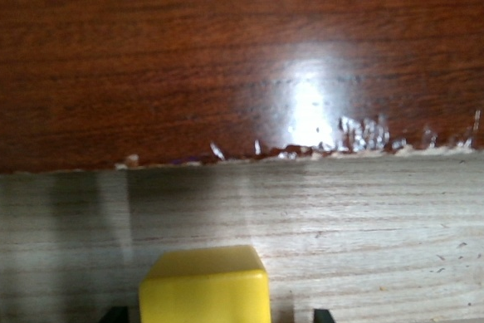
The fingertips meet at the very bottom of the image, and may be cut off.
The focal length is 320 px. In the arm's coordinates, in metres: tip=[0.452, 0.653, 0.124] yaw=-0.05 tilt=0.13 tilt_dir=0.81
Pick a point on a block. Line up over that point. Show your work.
Block: pixel (205, 313)
Spot straight below the gripper: (224, 317)
Error right in the image ≈ -0.008 m
Error up in the image ≈ 0.018 m
Image right, in the arm's axes = (cos(yaw), sin(yaw)) = (cos(-0.05), sin(-0.05)) = (0.999, -0.050)
Image up, in the arm's axes = (-sin(yaw), cos(yaw)) = (0.050, 0.999)
Move = error right × image right + error up × image up = -0.008 × (0.999, -0.050) + 0.018 × (0.050, 0.999) = (-0.007, 0.018) m
New position = tip + move = (0.452, 0.653) + (-0.007, 0.018) = (0.445, 0.671) m
Distance to move = √((-0.007)² + 0.018²) = 0.019 m
Already lined up (within 0.02 m)? 0.019 < 0.02, so yes
